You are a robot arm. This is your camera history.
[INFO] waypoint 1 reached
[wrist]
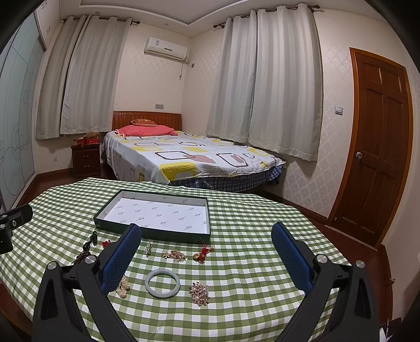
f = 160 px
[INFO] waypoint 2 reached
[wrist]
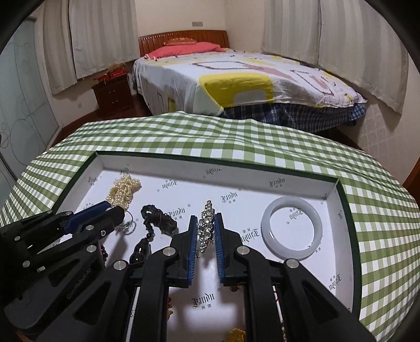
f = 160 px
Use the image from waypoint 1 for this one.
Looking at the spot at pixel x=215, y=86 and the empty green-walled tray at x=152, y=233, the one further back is the spot at pixel x=215, y=86.
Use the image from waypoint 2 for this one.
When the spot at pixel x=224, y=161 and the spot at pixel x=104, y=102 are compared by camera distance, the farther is the spot at pixel x=104, y=102.
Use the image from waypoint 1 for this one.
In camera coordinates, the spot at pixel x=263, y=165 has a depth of 1.4 m.
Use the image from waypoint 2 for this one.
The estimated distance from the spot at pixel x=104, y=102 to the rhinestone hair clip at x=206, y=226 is 2.1 m.
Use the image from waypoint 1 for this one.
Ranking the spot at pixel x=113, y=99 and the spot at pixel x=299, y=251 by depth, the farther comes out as the spot at pixel x=113, y=99.
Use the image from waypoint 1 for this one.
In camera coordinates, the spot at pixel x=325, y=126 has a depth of 1.3 m.
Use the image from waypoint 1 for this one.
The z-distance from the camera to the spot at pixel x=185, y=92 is 2.9 m.
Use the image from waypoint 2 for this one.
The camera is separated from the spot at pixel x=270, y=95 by 0.4 m.
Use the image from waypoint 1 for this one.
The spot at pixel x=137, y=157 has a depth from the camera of 1.0 m.
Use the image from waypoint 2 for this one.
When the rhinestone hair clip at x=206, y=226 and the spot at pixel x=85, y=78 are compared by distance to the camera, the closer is the rhinestone hair clip at x=206, y=226.
